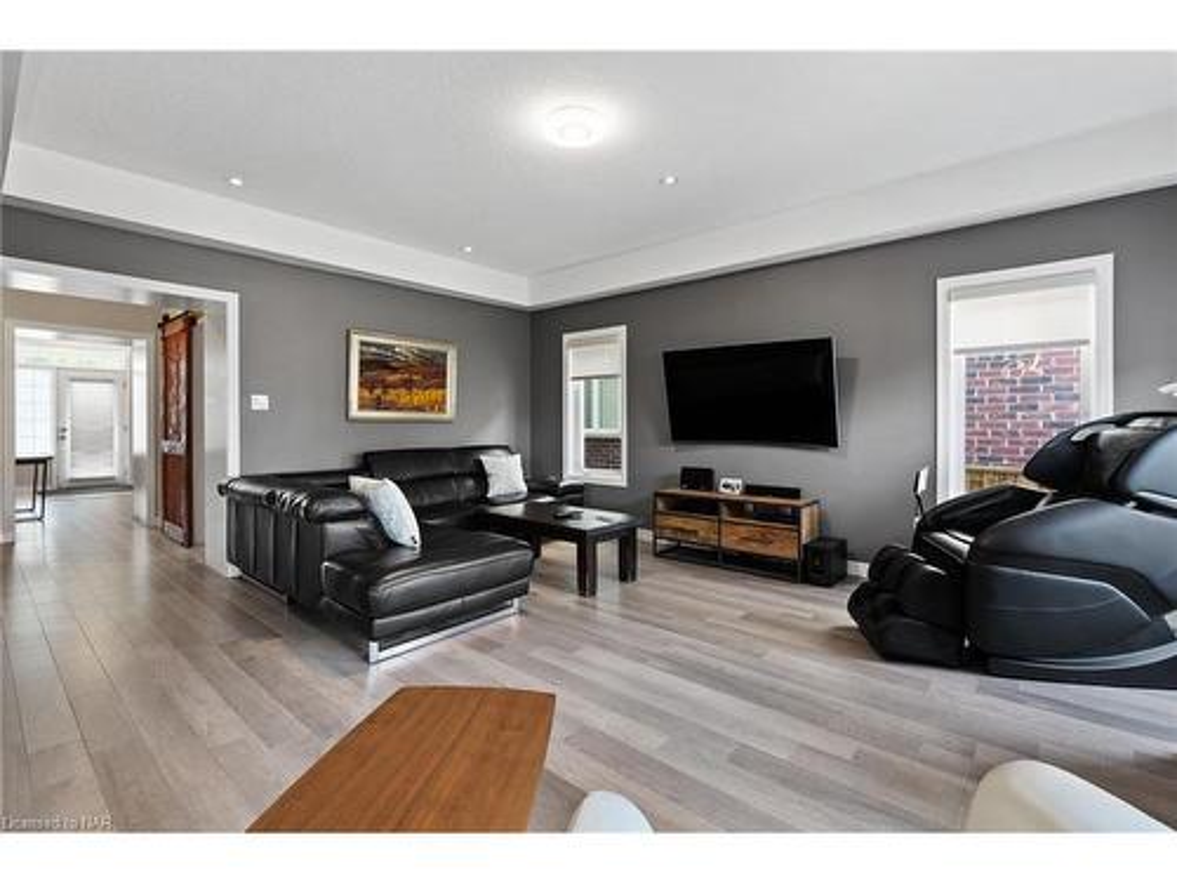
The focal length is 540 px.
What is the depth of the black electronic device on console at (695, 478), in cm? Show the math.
Opposite edges: (679, 477), (715, 479)
Physical span ≈ 32.4 cm
Span in the image = sqrt((715 - 679)^2 + (479 - 477)^2) = 36 px
Depth = focal length * physical span / span in the image = 540 * 32.4 / 36 = 486.0 cm
